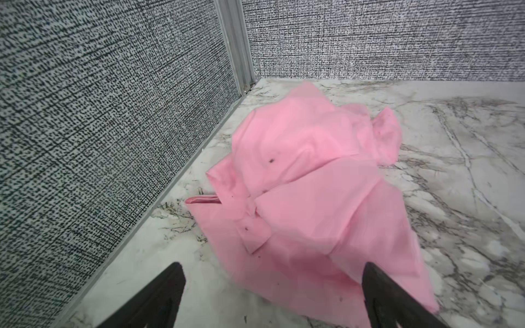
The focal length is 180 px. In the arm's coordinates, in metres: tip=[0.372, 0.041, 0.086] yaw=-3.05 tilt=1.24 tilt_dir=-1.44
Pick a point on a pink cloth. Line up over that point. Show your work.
Pink cloth: pixel (305, 214)
Spot straight below the gripper: (280, 304)
Offset right in the picture ≈ 0.025 m
Offset up in the picture ≈ 0.041 m
Picture right, in the arm's axes = (cos(yaw), sin(yaw)) = (cos(-3.05), sin(-3.05)) = (-0.996, -0.091)
Picture up, in the arm's axes = (-sin(yaw), cos(yaw)) = (0.091, -0.996)
Move = offset right × picture right + offset up × picture up = 0.025 × (-0.996, -0.091) + 0.041 × (0.091, -0.996) = (-0.021, -0.043) m
New position = tip + move = (0.372, 0.041) + (-0.021, -0.043) = (0.351, -0.002) m
Distance to move = √((-0.021)² + (-0.043)²) = 0.048 m
Lined up before the move (within 0.02 m)? 0.048 ≥ 0.02, so no
